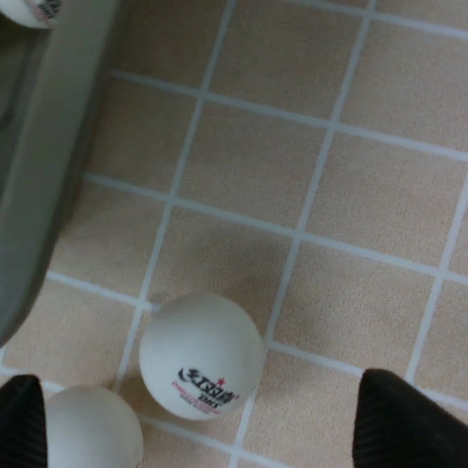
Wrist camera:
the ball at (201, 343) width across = 3.9 centimetres
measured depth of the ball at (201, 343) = 18.6 centimetres
